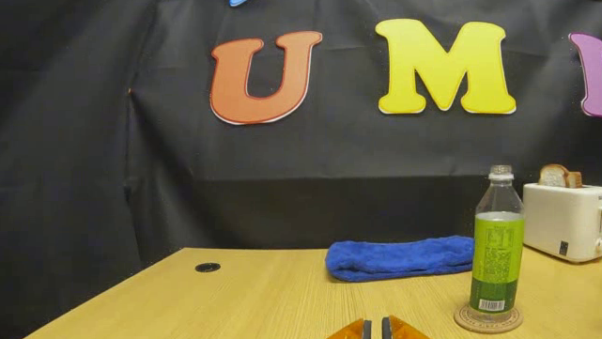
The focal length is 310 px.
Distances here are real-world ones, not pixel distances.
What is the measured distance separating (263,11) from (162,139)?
49.4cm

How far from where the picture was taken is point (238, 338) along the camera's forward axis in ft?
0.96

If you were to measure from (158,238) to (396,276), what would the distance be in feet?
2.23

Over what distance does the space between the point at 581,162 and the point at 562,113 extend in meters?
0.16

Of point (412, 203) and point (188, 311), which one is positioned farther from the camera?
point (412, 203)

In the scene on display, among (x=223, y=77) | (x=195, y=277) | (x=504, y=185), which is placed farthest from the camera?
(x=223, y=77)

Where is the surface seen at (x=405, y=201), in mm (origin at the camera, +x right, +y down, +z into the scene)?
(226, 78, 620)

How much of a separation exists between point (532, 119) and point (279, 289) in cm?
69.5

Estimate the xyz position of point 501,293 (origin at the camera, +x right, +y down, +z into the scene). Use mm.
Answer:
(208, 149, 241)

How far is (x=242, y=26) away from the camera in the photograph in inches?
30.82

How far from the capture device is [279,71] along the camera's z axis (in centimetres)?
73.2

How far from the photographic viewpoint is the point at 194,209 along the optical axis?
2.500 ft

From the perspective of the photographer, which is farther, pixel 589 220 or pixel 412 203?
pixel 412 203

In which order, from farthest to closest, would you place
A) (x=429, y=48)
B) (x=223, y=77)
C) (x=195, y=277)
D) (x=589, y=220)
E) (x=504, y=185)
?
(x=223, y=77)
(x=429, y=48)
(x=195, y=277)
(x=589, y=220)
(x=504, y=185)

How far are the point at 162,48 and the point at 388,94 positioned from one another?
2.356ft

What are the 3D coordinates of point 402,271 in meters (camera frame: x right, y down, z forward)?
(0.164, 0.194, 0.451)

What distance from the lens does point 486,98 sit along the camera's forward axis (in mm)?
583

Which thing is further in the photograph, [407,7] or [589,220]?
[407,7]

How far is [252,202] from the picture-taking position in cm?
70.6

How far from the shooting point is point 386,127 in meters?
0.64

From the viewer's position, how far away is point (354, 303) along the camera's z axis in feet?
1.21

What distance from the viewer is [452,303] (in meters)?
0.32

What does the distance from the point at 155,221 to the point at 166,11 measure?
2.537ft
